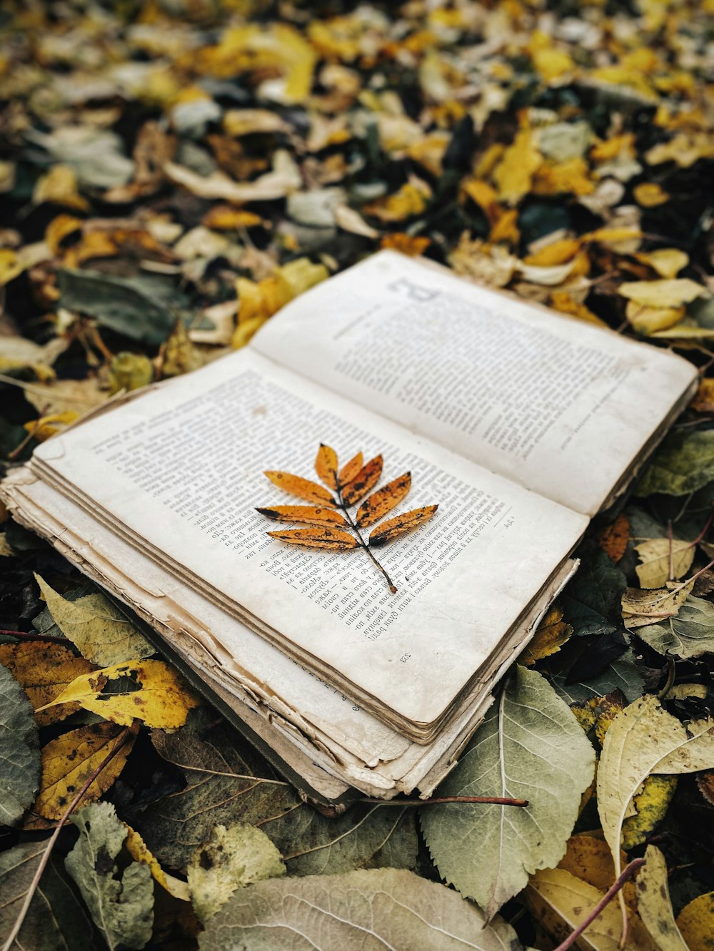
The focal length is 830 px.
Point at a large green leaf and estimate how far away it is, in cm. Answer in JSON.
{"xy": [263, 810], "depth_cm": 29.3}
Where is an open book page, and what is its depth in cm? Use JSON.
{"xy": [311, 591], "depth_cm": 30.6}
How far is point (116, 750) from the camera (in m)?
0.301
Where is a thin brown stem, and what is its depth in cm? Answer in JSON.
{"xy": [450, 800], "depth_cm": 28.5}
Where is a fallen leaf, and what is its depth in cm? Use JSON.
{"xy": [516, 770], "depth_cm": 29.1}
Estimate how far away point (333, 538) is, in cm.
32.1
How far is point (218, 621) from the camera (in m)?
0.305
